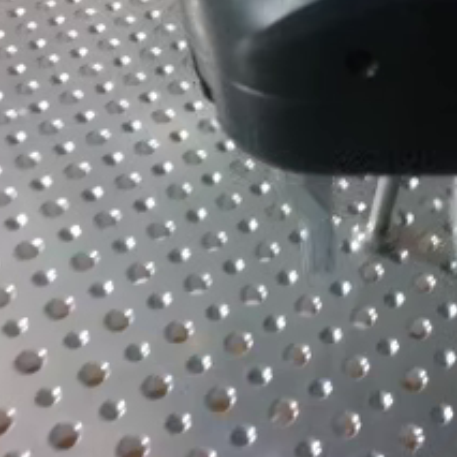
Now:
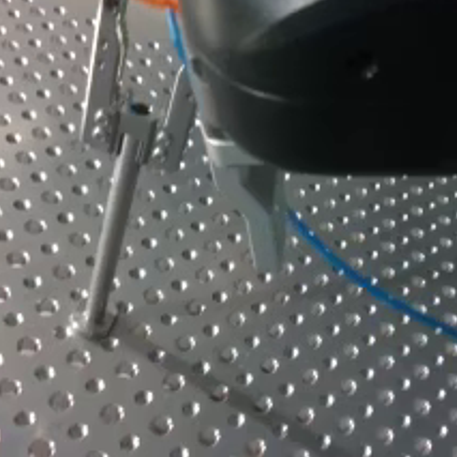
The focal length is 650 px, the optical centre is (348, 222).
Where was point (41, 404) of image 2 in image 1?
[344, 321]
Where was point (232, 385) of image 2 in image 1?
out of view
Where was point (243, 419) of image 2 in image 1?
out of view
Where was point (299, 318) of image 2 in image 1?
out of view
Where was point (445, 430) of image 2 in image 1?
out of view
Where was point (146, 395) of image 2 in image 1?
[450, 309]
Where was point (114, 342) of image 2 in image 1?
[402, 255]
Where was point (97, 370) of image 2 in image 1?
[392, 284]
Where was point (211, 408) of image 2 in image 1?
out of view
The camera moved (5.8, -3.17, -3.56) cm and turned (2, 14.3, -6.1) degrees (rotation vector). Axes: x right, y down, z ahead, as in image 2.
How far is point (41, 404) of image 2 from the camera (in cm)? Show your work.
In image 1: (344, 321)
Lens distortion: small
Without the rotation = (344, 321) rotated by (-2, -14.3, 6.1) degrees = (165, 338)
Shift in x = 165 - 41 = 124 px
Pixels from centre = 165 - 348 = -183 px
Depth = (focal length * move right - pixels from centre * move ahead) / shift = (650 * 5.8 - (-183) * (-3.56)) / 124 = (3770 - 651.48) / 124 = 3118.52 / 124 = 25.1 cm
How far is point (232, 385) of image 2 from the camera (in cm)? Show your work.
In image 1: out of view, so can't triangulate
Depth ≈ 29.2 cm
